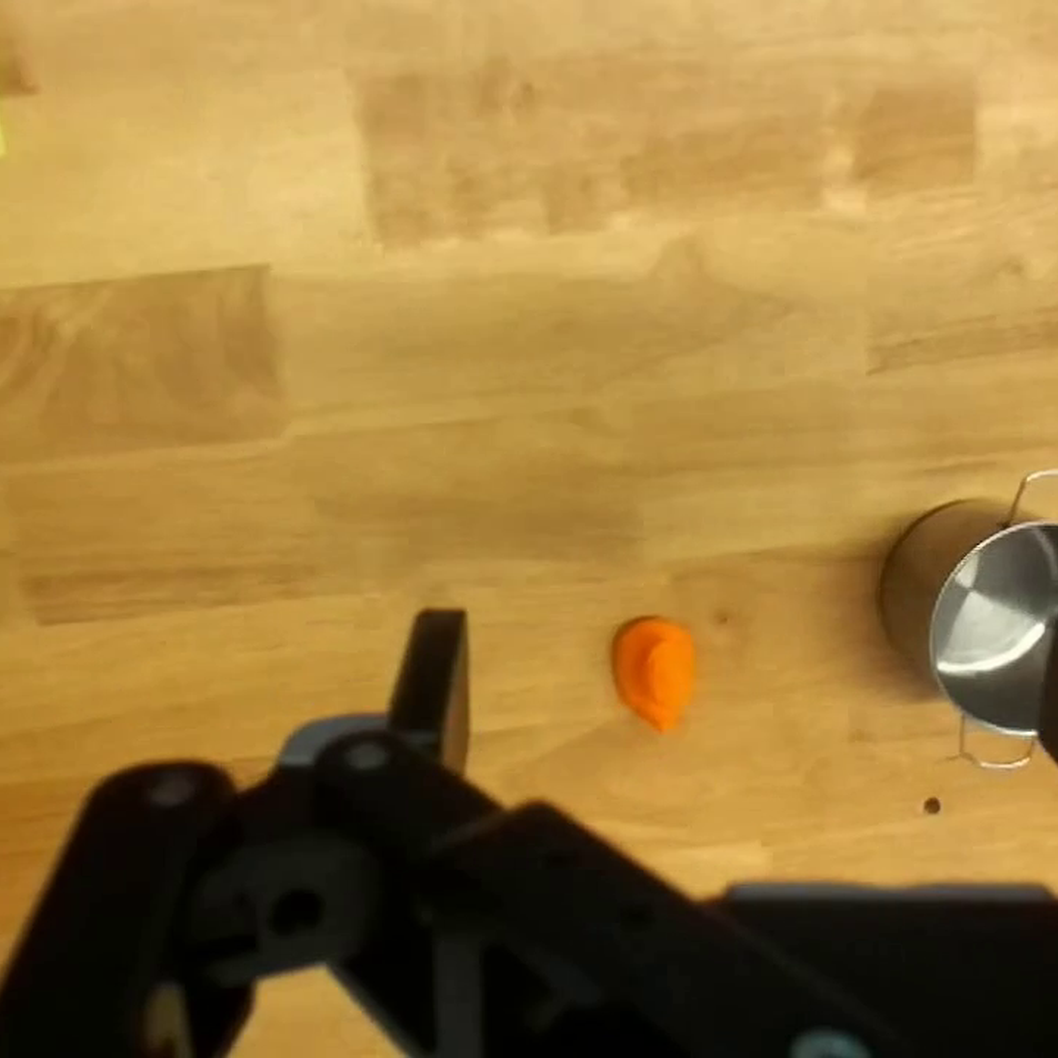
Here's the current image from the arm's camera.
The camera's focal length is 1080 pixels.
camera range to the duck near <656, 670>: 19.9 inches
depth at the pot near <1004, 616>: 20.6 inches
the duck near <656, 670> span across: 1.5 inches
